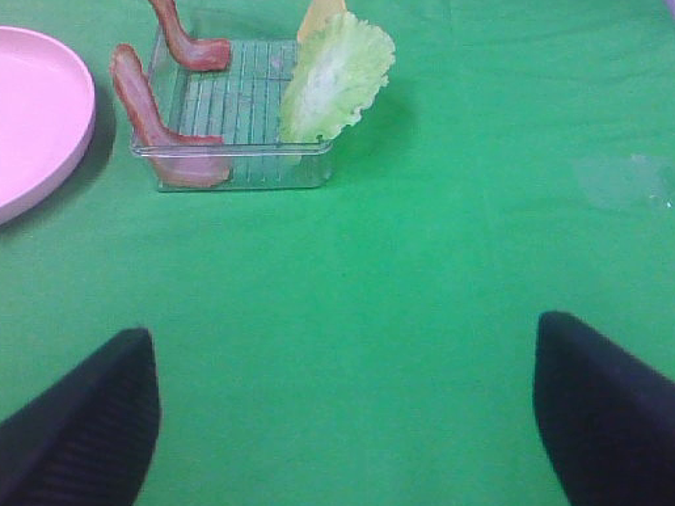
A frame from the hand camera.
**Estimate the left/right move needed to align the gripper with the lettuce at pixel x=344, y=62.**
right by 12mm

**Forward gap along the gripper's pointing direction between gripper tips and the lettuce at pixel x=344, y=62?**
351mm

